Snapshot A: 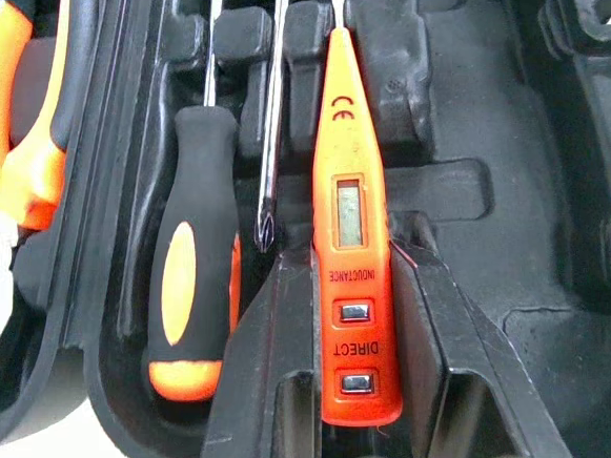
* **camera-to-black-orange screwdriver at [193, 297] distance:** 10.3 cm
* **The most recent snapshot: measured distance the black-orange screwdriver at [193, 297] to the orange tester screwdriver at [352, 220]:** 4.4 cm
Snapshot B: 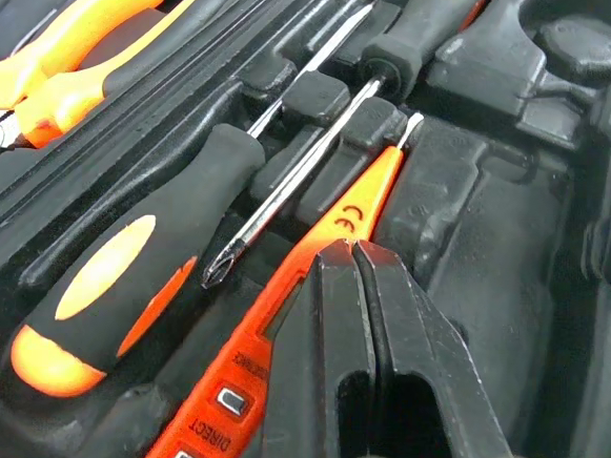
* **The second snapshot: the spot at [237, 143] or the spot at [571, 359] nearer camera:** the spot at [571, 359]
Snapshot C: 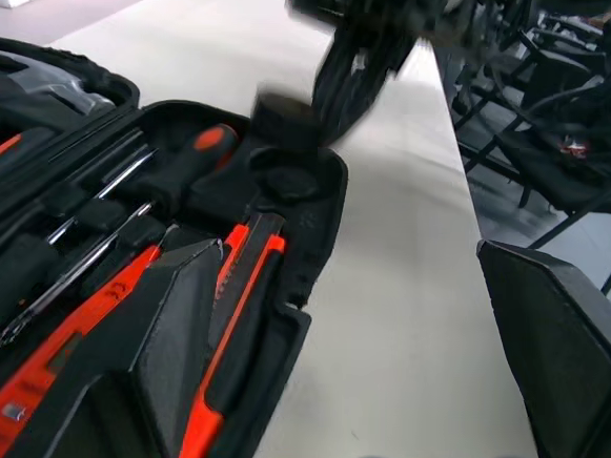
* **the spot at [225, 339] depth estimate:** 16.5 cm
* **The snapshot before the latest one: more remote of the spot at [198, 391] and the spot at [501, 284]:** the spot at [501, 284]
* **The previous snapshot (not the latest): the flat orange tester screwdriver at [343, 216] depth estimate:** 10.7 cm
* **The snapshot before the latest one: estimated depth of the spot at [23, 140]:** 12.1 cm
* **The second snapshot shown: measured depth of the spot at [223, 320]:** 10.8 cm
